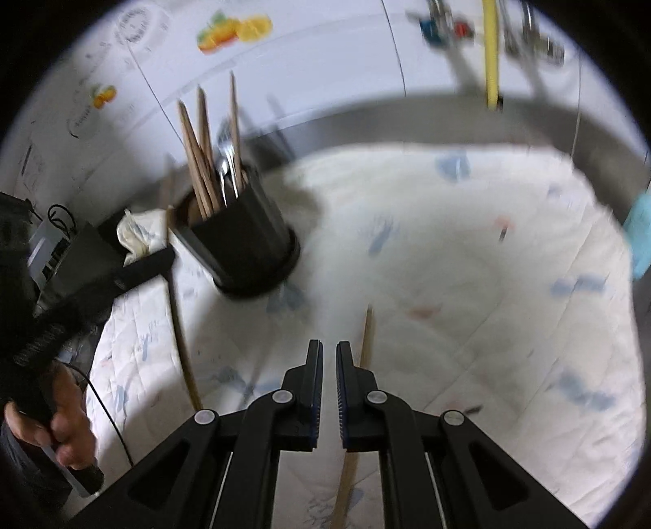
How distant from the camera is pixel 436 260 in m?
0.22

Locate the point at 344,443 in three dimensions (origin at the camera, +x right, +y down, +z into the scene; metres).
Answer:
(0.005, 0.051, 0.067)

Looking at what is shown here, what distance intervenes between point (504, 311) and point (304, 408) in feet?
0.60

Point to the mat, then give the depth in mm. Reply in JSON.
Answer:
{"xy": [467, 243], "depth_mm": 218}

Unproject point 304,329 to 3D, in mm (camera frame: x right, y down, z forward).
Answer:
(-20, 43, 219)

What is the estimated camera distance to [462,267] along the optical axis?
0.679 ft

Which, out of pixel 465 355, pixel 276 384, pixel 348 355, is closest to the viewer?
pixel 348 355

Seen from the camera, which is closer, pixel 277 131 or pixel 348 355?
pixel 348 355

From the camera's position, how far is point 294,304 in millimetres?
238

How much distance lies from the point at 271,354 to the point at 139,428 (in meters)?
0.21

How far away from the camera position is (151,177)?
1.114 ft

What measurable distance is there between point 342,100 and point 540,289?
0.31 meters

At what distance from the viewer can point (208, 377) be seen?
0.21 meters

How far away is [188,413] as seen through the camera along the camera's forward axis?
196 mm

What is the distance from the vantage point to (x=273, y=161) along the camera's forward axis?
0.31m

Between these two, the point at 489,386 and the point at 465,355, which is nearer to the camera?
the point at 489,386

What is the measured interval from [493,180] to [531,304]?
17.4 cm

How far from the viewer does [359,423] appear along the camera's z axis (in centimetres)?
7.0

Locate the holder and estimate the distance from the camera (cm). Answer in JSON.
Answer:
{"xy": [243, 248], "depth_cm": 21.8}
